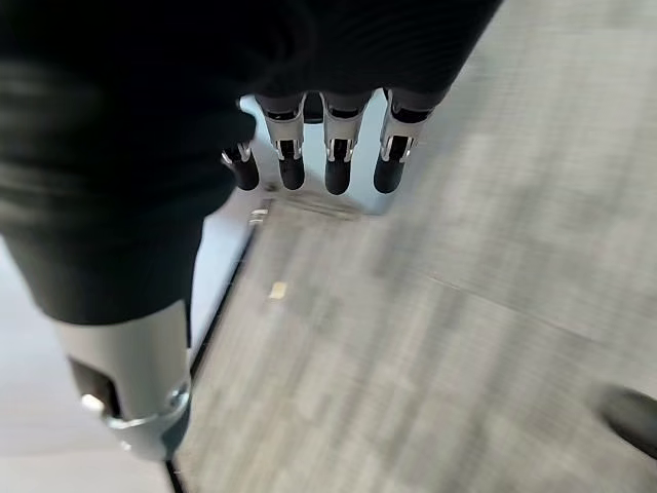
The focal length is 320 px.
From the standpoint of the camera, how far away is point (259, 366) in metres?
1.12

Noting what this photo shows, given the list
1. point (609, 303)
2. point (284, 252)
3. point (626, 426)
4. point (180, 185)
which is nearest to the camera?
point (180, 185)

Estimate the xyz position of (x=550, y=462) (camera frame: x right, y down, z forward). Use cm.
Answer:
(41.2, 34.8, 55.9)

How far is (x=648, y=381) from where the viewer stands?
19.91 inches

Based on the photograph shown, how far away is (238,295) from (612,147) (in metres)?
1.16

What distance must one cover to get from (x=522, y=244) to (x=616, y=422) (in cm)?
34.5

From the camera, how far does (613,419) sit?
0.52 meters

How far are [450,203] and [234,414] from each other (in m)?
0.97

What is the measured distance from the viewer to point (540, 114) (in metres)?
0.74

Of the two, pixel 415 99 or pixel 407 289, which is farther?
pixel 407 289

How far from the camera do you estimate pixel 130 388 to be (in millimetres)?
69

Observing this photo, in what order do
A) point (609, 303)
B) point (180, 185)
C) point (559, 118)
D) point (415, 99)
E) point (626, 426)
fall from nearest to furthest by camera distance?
point (180, 185), point (415, 99), point (626, 426), point (609, 303), point (559, 118)

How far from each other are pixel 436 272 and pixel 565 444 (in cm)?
39.6

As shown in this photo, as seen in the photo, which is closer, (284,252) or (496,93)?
(496,93)

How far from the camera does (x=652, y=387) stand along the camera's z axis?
0.50 m

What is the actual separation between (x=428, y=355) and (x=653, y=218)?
1.574 feet

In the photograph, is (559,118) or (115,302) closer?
(115,302)

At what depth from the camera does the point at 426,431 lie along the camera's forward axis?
0.71 meters

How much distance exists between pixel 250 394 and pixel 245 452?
0.17 m

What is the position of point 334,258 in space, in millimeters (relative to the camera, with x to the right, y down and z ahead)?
(68, -12, 1029)

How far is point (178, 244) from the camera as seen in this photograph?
62mm

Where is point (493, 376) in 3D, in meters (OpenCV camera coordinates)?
(0.364, 0.231, 0.656)

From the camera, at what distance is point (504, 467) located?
601 mm
